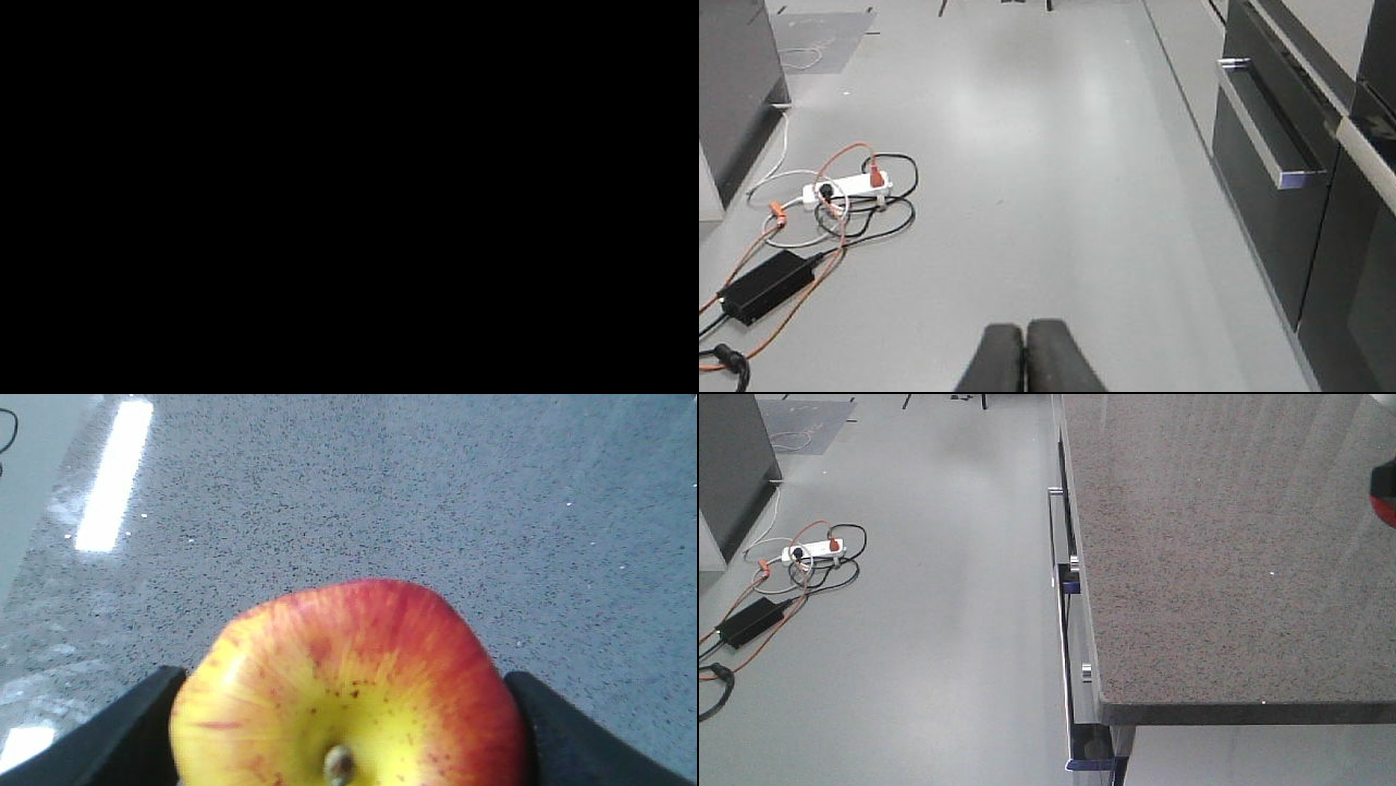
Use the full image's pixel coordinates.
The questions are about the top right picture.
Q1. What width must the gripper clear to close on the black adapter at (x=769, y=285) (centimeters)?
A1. roughly 10.0 cm

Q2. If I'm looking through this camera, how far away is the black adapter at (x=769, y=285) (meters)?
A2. Roughly 1.442 m.

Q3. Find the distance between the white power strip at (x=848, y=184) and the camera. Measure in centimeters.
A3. It's 178.9 cm away.

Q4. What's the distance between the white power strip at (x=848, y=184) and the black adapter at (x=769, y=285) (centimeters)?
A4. It comes to 41.2 cm.

